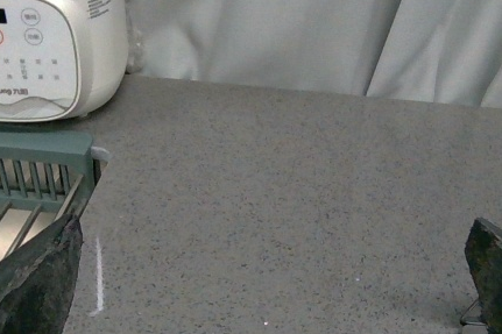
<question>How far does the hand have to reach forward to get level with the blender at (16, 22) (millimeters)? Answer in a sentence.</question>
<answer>The axial distance from the jaws to the blender at (16, 22) is 358 millimeters.</answer>
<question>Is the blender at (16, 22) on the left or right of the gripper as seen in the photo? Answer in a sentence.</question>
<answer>To grasp the blender at (16, 22), the jaws have to slide left.</answer>
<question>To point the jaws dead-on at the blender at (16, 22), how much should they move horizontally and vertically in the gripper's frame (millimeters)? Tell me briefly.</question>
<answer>You'd move 208 millimeters to the left and 50 millimeters down.</answer>
